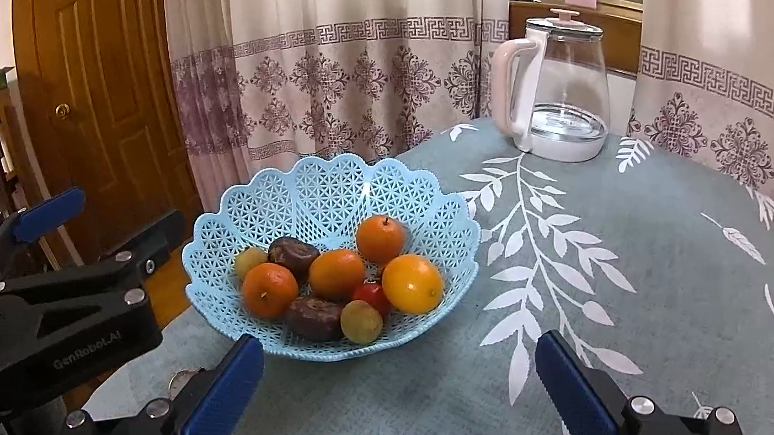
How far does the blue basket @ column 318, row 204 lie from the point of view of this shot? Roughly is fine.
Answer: 32 centimeters
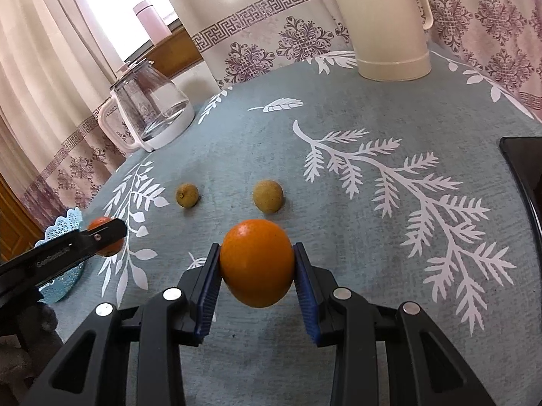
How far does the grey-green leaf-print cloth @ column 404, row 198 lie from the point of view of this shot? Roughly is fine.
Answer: 14 centimeters
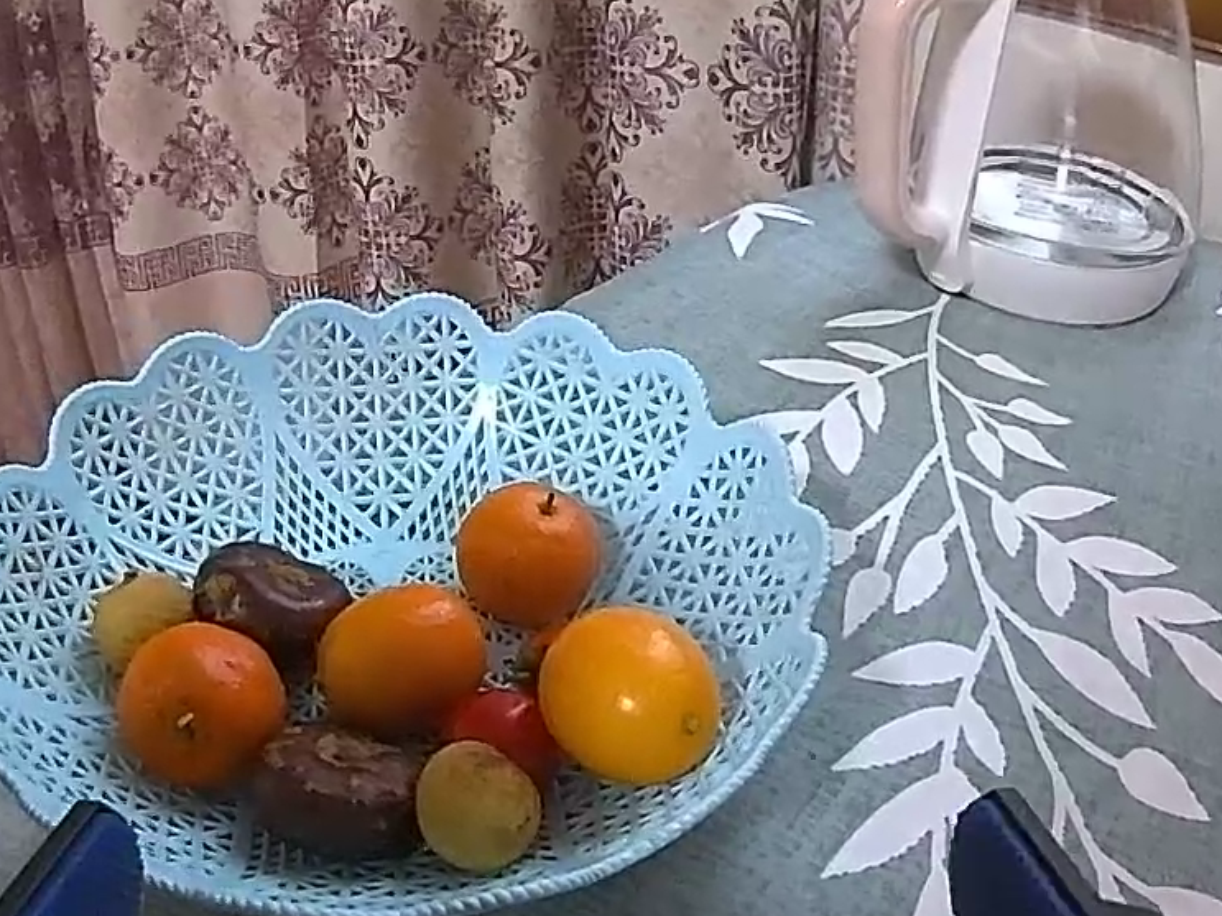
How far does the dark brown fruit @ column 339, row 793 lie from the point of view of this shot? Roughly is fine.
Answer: 20 centimeters
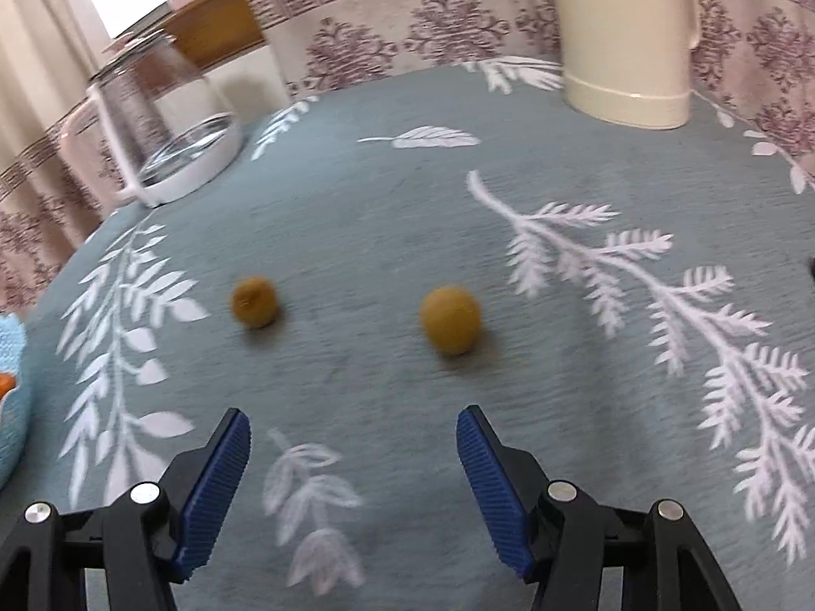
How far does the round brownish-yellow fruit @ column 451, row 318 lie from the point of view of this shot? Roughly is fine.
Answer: 15 centimeters
